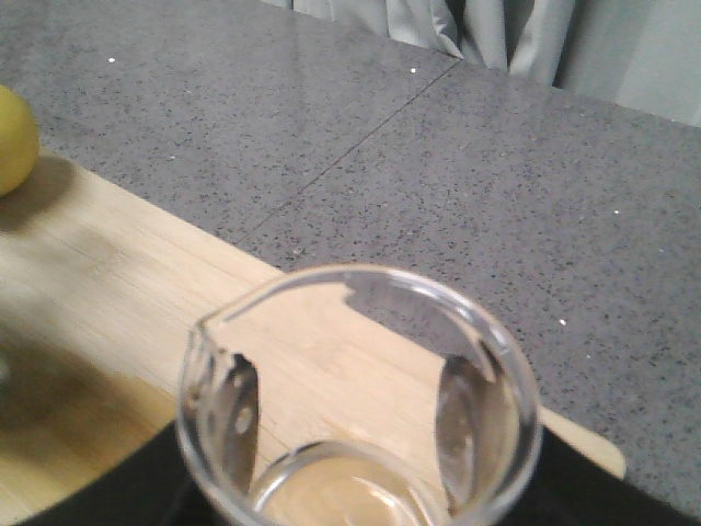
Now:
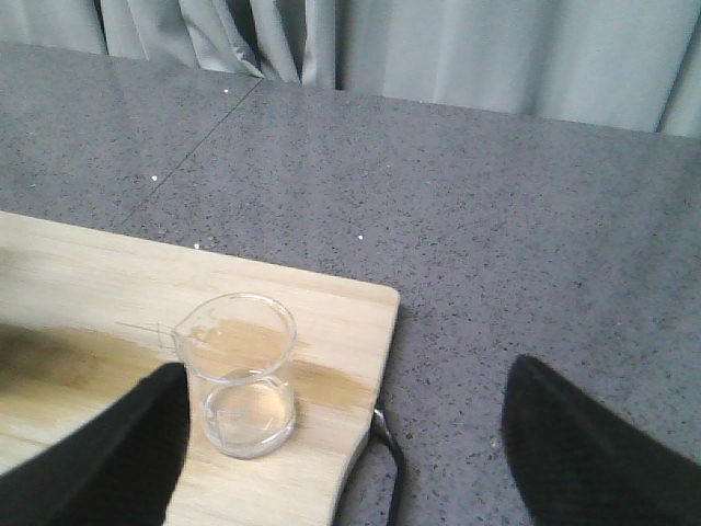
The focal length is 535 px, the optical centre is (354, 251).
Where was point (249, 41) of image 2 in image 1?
[454, 10]
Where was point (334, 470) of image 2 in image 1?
out of view
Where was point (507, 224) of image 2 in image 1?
out of view
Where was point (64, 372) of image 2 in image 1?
[116, 458]
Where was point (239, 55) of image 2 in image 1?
[438, 27]
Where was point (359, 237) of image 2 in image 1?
[561, 321]
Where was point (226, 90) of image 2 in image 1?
[413, 69]
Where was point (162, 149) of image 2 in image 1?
[323, 136]
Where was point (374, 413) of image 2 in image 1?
out of view
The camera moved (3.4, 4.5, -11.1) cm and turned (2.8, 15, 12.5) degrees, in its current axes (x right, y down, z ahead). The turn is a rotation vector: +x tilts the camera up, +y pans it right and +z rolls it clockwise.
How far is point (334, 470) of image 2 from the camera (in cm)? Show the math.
Same point in image 1: out of view, so can't triangulate
Estimated depth ~ 24.2 cm
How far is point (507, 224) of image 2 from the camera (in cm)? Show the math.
Same point in image 1: out of view, so can't triangulate
Estimated depth ~ 42.5 cm
